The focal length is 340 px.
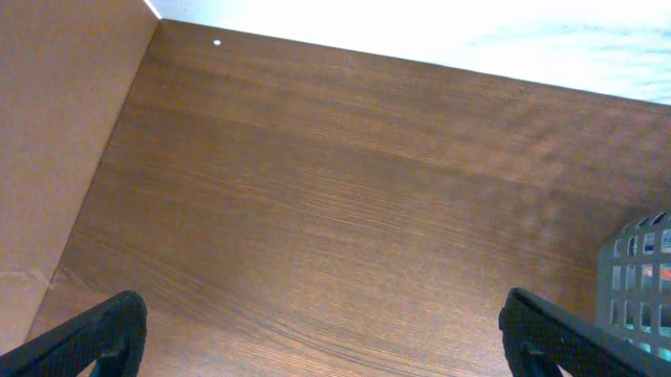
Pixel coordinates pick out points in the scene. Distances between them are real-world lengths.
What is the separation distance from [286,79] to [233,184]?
0.176 metres

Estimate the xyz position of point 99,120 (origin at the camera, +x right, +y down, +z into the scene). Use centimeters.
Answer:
(-34.3, -9.9, 48.7)

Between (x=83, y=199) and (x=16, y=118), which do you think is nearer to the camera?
(x=16, y=118)

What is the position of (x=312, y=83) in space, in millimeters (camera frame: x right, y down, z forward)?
(-35, -157, 503)

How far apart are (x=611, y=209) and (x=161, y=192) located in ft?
1.963

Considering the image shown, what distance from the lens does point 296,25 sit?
0.491 meters

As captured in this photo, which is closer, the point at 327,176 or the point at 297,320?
the point at 297,320

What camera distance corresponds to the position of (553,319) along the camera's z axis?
78 mm

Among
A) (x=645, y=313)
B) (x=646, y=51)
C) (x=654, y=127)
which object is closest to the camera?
(x=645, y=313)

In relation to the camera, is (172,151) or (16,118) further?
(172,151)

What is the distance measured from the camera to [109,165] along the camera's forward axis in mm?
499

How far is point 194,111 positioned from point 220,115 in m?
0.043

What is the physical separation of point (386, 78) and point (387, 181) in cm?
15.6

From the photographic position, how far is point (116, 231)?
47.3cm

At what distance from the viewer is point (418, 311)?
416mm

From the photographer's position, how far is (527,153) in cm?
45.1

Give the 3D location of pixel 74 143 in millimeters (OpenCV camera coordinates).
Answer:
(-356, -62, 458)

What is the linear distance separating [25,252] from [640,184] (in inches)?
30.84

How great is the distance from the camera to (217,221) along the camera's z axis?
46.4 cm

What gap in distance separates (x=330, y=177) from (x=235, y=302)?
0.205 meters

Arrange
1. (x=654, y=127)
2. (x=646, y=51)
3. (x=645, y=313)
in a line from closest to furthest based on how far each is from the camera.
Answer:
(x=645, y=313)
(x=646, y=51)
(x=654, y=127)

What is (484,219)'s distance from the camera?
43.6cm

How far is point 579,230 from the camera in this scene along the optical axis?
1.386 feet
